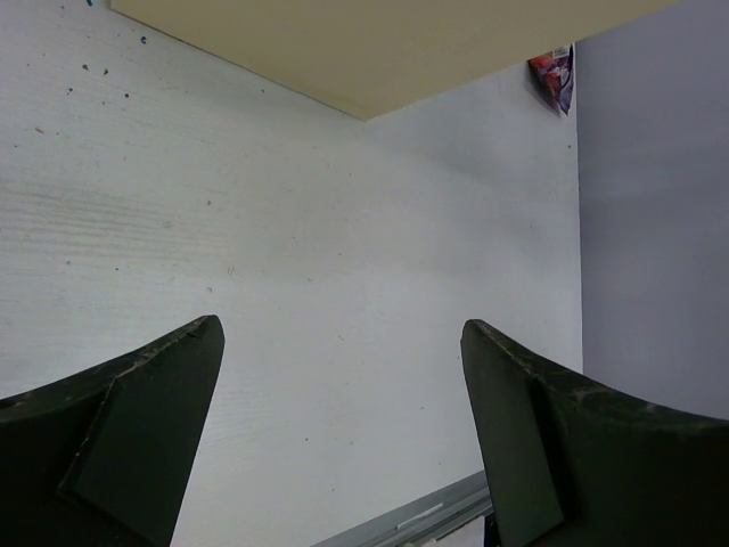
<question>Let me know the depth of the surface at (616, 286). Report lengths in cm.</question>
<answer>The estimated depth of the surface at (616, 286) from the camera is 75.6 cm.</answer>
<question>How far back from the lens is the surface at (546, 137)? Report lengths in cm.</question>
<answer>The camera's distance to the surface at (546, 137) comes out to 66.9 cm.</answer>
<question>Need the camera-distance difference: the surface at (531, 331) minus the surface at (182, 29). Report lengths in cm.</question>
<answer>From the viewpoint, the surface at (531, 331) is farther than the surface at (182, 29) by approximately 33.9 cm.</answer>
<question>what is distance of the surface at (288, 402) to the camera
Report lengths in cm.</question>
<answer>The surface at (288, 402) has a depth from the camera of 32.4 cm.</answer>
